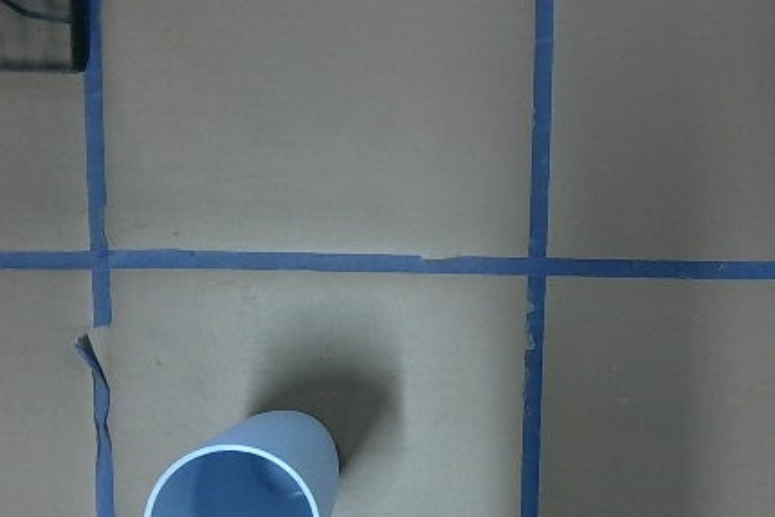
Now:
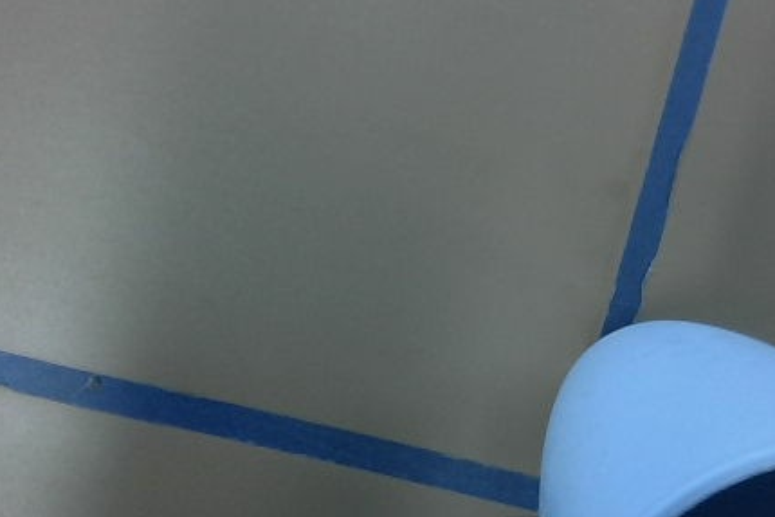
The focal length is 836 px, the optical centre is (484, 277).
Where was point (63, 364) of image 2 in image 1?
[704, 260]
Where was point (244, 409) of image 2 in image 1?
out of view
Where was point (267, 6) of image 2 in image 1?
[768, 56]
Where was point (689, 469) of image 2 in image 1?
out of view
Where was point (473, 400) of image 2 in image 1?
out of view
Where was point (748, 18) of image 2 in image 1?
out of view
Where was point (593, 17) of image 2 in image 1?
out of view
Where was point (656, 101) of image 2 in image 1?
out of view
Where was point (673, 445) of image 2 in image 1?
out of view
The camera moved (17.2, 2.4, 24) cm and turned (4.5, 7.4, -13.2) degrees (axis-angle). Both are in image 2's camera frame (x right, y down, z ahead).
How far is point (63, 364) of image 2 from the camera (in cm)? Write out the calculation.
Same point in image 1: (704, 260)
Lens distortion: small
Corrected for the turn = (704, 260) rotated by (-4.5, -7.4, 13.2) degrees = (584, 362)
Disparity in x = 584 - 63 = 521 px
Pixels from centre = 584 - 484 = 100 px
Depth = (focal length · move right - pixels from centre · move ahead) / disparity = (836 · 17.2 - 100 · 24) / 521 = (14379.2 - 2400) / 521 = 11979.2 / 521 = 23.0 cm
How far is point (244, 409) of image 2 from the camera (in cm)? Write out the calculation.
Same point in image 1: out of view, so can't triangulate
Estimated depth ≈ 23.6 cm
